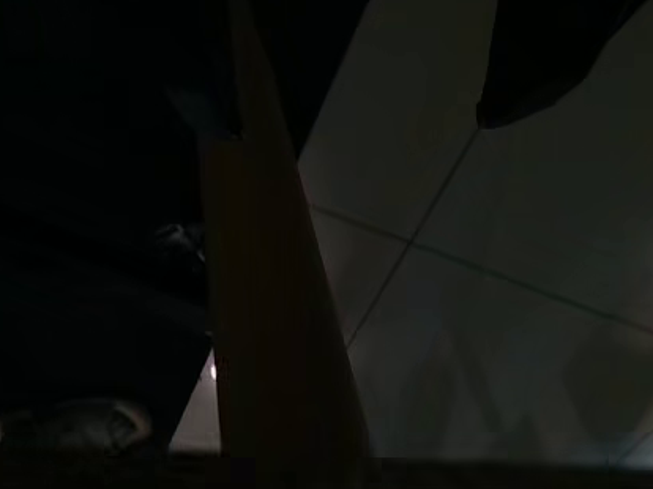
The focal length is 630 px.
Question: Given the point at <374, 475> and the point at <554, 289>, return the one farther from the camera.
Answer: The point at <554, 289> is further away.

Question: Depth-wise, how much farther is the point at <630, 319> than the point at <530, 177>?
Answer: Just about 132 mm.

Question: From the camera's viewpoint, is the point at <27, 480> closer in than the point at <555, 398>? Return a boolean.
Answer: True

